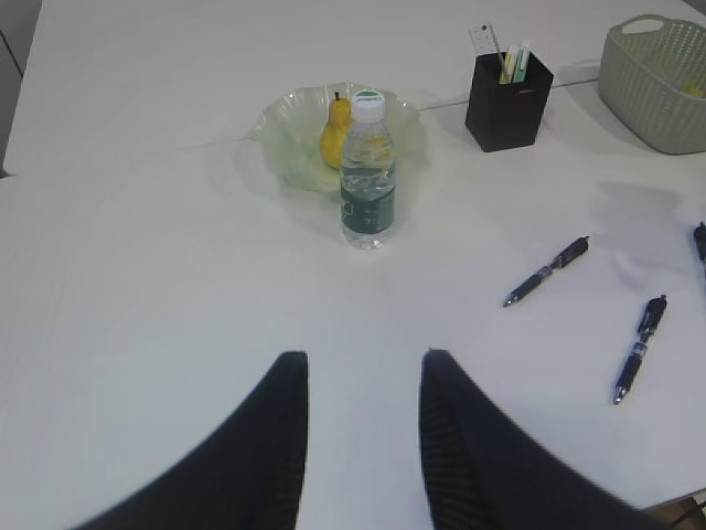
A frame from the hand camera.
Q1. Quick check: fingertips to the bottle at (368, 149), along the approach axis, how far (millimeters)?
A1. 424 mm.

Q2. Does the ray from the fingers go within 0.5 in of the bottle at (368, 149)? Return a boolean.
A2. false

